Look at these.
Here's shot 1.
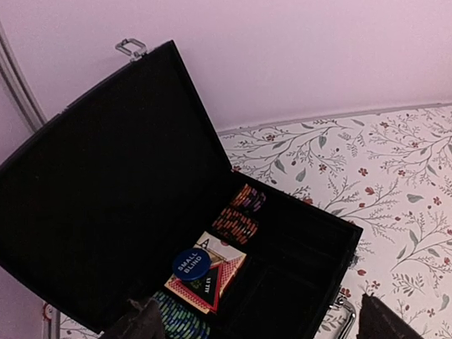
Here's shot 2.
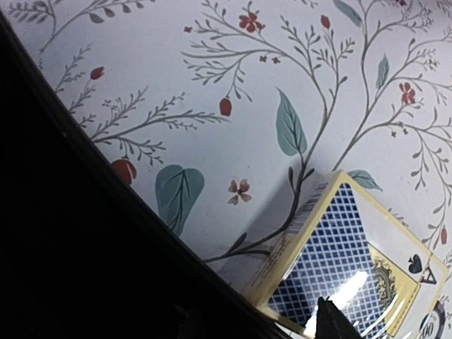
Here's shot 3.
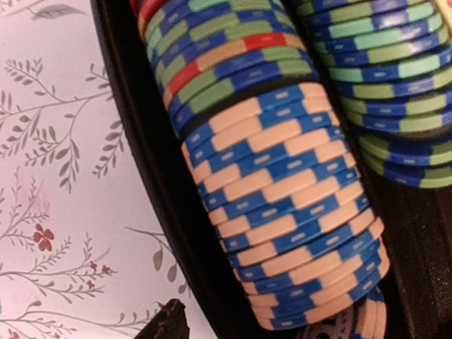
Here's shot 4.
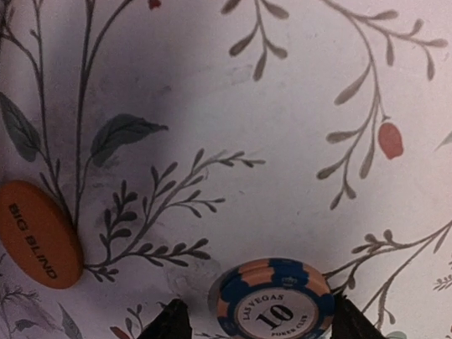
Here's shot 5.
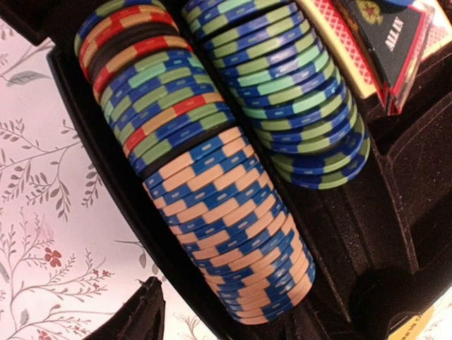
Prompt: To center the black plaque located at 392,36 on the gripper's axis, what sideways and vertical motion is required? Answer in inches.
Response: right 2.8, up 4.1

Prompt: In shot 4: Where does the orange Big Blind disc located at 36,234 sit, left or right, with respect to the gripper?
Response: left

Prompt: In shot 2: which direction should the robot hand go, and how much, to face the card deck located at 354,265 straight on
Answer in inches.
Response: right 1.5, up 0.2

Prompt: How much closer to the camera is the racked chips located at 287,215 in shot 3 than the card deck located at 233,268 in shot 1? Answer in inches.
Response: 11.0

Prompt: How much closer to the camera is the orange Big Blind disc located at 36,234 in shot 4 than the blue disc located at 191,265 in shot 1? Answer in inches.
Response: 9.4

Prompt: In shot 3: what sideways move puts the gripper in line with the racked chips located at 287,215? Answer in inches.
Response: right 0.2

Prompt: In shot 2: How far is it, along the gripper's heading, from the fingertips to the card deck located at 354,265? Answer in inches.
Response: 0.7

